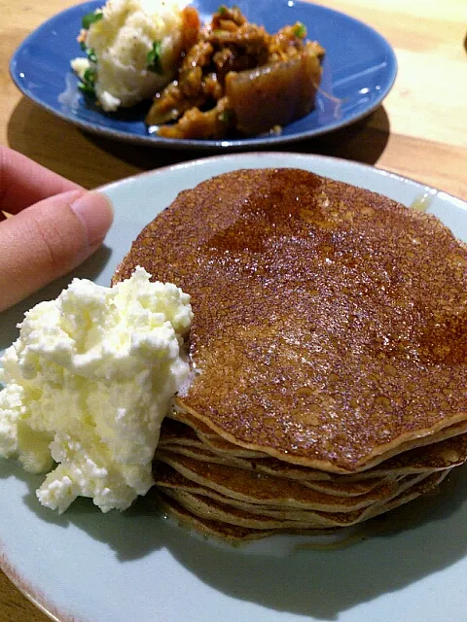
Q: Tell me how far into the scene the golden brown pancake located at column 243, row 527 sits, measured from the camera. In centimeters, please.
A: 24.3 cm, roughly.
